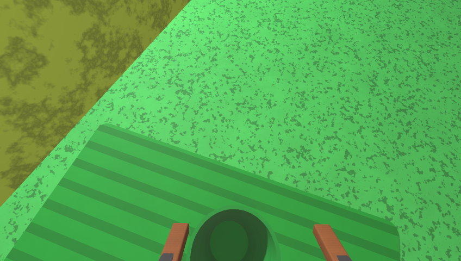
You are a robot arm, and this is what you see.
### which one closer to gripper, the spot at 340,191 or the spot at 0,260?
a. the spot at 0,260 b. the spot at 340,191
b.

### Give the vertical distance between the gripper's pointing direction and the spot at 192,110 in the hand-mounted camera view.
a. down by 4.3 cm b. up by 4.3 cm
b.

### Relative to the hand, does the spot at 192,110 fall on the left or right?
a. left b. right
a.

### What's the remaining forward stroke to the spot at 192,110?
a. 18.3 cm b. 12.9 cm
a.

